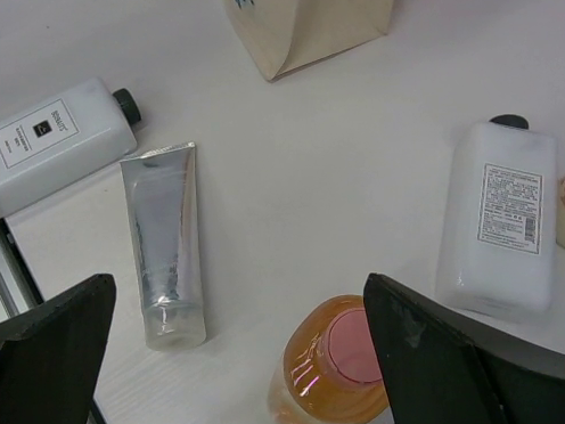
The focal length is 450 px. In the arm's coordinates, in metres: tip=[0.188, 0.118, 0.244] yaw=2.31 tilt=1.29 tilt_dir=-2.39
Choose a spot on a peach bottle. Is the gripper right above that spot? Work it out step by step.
Peach bottle: at (335, 365)
Going straight down, the gripper lands at: (253, 367)
Gap right in the picture ≈ 0.036 m
Gap up in the picture ≈ -0.022 m
Picture right, in the arm's axes = (cos(yaw), sin(yaw)) = (cos(2.31), sin(2.31)) = (-0.674, 0.739)
Picture up, in the arm's axes = (-sin(yaw), cos(yaw)) = (-0.739, -0.674)
Move = gap right × picture right + gap up × picture up = 0.036 × (-0.674, 0.739) + (-0.022) × (-0.739, -0.674) = (-0.008, 0.041) m
New position = tip + move = (0.188, 0.118) + (-0.008, 0.041) = (0.180, 0.159) m
Length of the move = √((-0.008)² + 0.041²) = 0.042 m
Lined up (within 0.02 m)? 0.042 ≥ 0.02, so no
